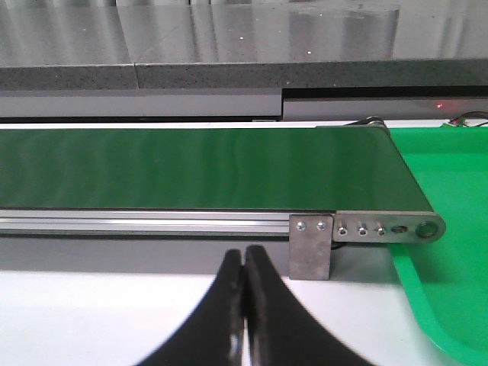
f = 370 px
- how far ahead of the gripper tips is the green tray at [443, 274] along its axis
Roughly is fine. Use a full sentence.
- Looking down the gripper's axis, the fingertips are behind the green tray at [443, 274] by 17 cm.
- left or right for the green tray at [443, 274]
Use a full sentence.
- From the hand's current position, the green tray at [443, 274] is to the right.
